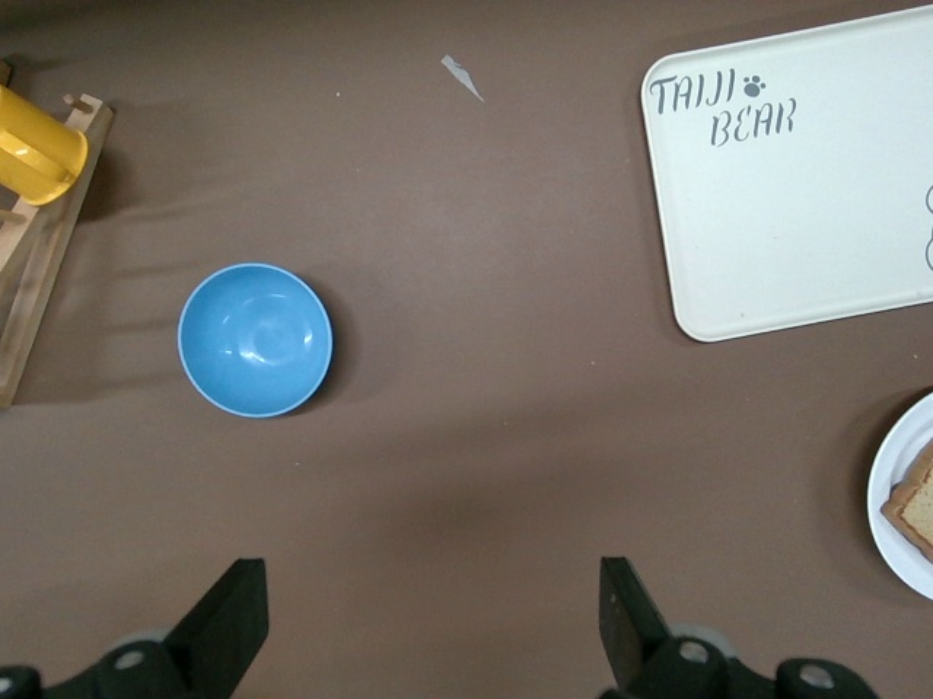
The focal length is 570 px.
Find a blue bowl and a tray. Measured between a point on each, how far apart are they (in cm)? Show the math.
Blue bowl: at (254, 326), depth ~ 52.1 cm
Tray: at (792, 139), depth ~ 51.8 cm
Gap across the image ~ 52.7 cm
Depth gap = 52.1 - 51.8 = 0.3 cm
Straight-line distance = sqrt(gap across the image**2 + depth gap**2) = sqrt(52.7**2 + 0.3**2) = 52.7 cm
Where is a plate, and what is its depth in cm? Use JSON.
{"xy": [911, 433], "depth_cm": 52.0}
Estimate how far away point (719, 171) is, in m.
0.521
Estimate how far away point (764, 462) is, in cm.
54.2
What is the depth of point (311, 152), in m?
0.522
